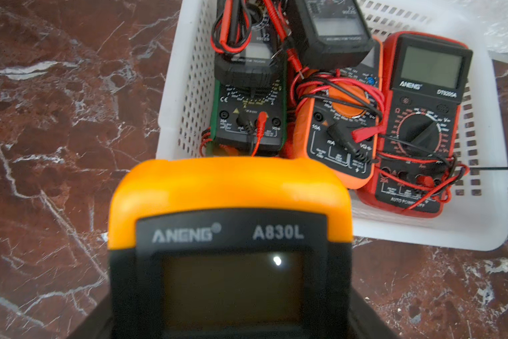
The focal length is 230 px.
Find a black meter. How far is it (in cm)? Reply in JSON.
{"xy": [331, 37], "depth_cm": 19.2}
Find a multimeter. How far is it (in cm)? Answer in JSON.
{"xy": [231, 233], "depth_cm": 5.9}
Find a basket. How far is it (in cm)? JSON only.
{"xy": [471, 225], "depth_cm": 22.7}
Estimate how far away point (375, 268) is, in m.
0.301
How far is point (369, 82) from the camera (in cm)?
23.5
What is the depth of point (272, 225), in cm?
6.0
